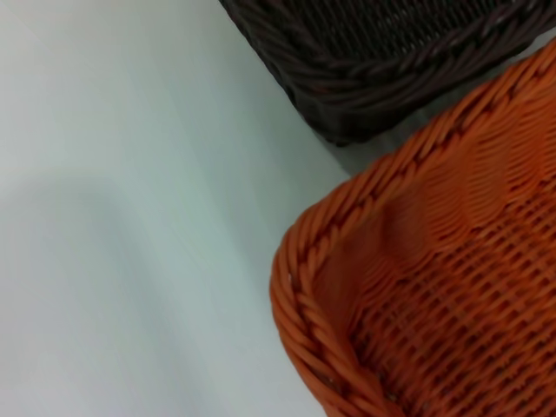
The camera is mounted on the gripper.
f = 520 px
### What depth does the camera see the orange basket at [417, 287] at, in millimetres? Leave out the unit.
252

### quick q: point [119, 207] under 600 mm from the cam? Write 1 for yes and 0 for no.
1

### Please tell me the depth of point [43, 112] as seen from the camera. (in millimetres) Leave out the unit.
283

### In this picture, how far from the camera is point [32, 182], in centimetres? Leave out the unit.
27.0

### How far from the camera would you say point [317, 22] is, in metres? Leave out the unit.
0.305

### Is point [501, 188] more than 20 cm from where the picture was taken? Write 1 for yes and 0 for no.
1

